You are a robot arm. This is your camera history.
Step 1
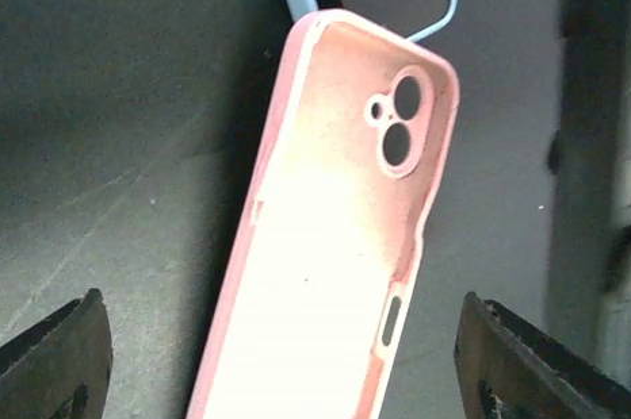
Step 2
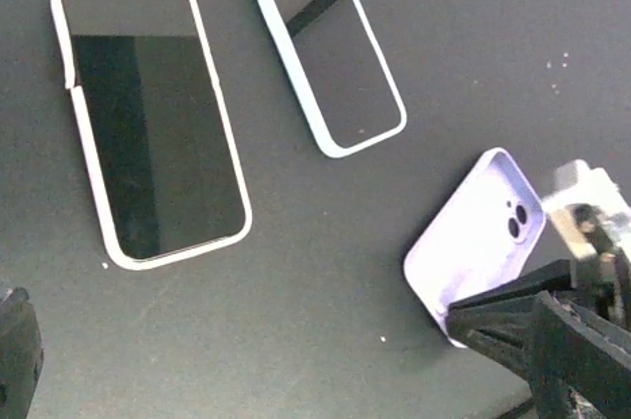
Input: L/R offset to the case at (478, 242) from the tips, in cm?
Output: Right 14.1 cm
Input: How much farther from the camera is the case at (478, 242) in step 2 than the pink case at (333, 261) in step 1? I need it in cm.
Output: 20.2 cm
